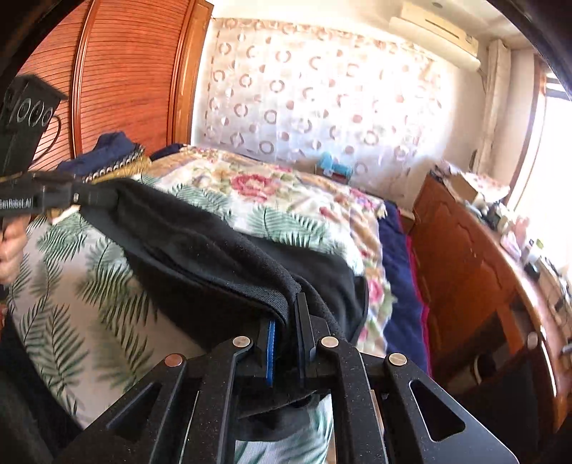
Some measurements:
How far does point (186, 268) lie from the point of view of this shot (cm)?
roughly 12.0 cm
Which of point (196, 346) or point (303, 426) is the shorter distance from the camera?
point (303, 426)
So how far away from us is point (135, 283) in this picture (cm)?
roughly 23.0 cm
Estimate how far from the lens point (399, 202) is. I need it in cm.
roughly 191.4 cm
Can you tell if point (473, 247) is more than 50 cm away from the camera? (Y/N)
Y
